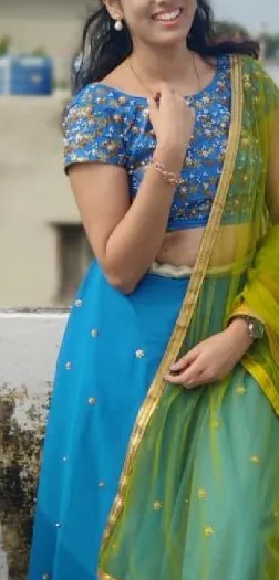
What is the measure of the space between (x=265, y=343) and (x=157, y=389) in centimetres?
17

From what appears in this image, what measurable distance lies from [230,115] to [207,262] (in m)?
0.22

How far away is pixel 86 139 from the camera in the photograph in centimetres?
197

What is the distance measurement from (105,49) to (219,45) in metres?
0.17

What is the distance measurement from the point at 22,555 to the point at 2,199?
19443 millimetres

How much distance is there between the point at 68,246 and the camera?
22.0 meters

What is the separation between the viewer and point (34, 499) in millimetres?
2329

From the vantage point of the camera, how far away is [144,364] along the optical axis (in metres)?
2.01

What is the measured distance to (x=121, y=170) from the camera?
197 centimetres

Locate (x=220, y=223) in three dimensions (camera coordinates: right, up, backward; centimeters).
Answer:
(12, 10, -200)

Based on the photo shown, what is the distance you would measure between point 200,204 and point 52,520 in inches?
21.0

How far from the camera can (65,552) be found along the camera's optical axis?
6.75 ft

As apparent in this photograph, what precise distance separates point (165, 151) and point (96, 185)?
0.42 feet

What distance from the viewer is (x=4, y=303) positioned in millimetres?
21603

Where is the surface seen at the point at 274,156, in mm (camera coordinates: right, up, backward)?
(200, 199, -2065)

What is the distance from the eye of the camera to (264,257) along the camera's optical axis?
79.9 inches

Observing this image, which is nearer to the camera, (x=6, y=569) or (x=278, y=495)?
(x=278, y=495)

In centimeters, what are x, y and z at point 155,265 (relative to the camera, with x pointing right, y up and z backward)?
(2, 4, -201)

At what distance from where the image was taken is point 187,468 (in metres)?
1.97
